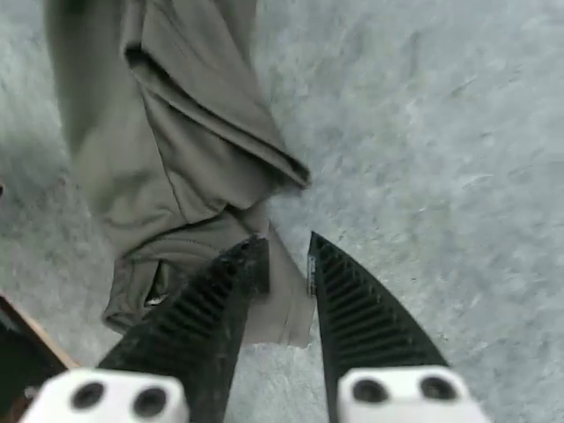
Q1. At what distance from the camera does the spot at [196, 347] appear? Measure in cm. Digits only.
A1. 9.1

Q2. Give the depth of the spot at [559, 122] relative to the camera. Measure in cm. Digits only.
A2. 21.2

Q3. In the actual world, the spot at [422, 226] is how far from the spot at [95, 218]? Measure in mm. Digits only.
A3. 189

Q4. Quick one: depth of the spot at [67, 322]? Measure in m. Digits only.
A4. 0.258

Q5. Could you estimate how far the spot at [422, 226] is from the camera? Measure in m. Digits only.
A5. 0.233

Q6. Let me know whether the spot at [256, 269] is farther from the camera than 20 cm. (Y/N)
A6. N

